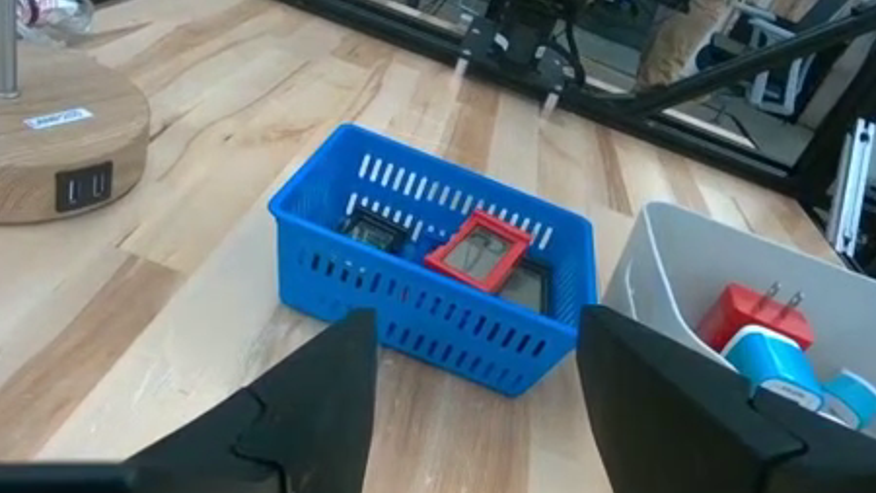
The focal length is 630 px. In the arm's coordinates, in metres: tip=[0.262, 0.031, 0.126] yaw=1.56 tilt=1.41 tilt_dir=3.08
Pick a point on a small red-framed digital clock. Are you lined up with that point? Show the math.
Small red-framed digital clock: at (479, 250)
Going straight down, the gripper lands: below the picture
Error right in the picture ~ 0.045 m
Error up in the picture ~ 0.187 m
Picture right, in the arm's axes = (cos(yaw), sin(yaw)) = (cos(1.56), sin(1.56)) = (0.011, 1.000)
Picture up, in the arm's axes = (-sin(yaw), cos(yaw)) = (-1.000, 0.011)
Move = error right * picture right + error up * picture up = 0.045 * (0.011, 1.000) + 0.187 * (-1.000, 0.011) = (-0.187, 0.047) m
Target = tip + move = (0.262, 0.031) + (-0.187, 0.047) = (0.075, 0.078) m
Distance to move = sqrt((-0.187)**2 + 0.047**2) = 0.193 m
Lined up (within 0.02 m)? 0.193 >= 0.02, so no
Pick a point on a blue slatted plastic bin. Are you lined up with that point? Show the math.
Blue slatted plastic bin: at (407, 306)
Going straight down, the gripper lands: below the picture
Error right in the picture ~ 0.012 m
Error up in the picture ~ 0.142 m
Picture right, in the arm's axes = (cos(yaw), sin(yaw)) = (cos(1.56), sin(1.56)) = (0.011, 1.000)
Picture up, in the arm's axes = (-sin(yaw), cos(yaw)) = (-1.000, 0.011)
Move = error right * picture right + error up * picture up = 0.012 * (0.011, 1.000) + 0.142 * (-1.000, 0.011) = (-0.142, 0.014) m
Target = tip + move = (0.262, 0.031) + (-0.142, 0.014) = (0.120, 0.045) m
Distance to move = sqrt((-0.142)**2 + 0.014**2) = 0.143 m
Lined up (within 0.02 m)? 0.143 >= 0.02, so no
